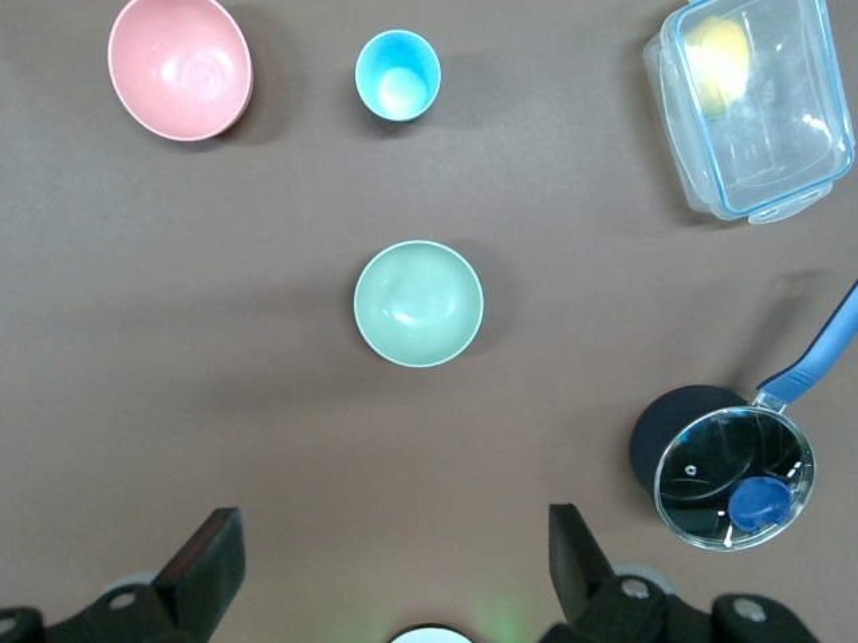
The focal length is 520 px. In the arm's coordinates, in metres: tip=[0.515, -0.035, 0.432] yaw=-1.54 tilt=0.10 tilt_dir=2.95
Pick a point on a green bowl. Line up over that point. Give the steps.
Green bowl: pixel (418, 294)
Spot straight below the gripper: (427, 294)
Offset right in the picture ≈ -0.010 m
Offset up in the picture ≈ 0.000 m
Picture right, in the arm's axes = (cos(yaw), sin(yaw)) = (cos(-1.54), sin(-1.54)) = (0.031, -1.000)
Picture up, in the arm's axes = (-sin(yaw), cos(yaw)) = (1.000, 0.031)
Move = offset right × picture right + offset up × picture up = -0.010 × (0.031, -1.000) + 0.000 × (1.000, 0.031) = (0.000, 0.010) m
New position = tip + move = (0.515, -0.035) + (0.000, 0.010) = (0.515, -0.025) m
Distance to move = √(0.000² + 0.010²) = 0.010 m
Lined up before moving (within 0.02 m)? 0.010 < 0.02, so yes
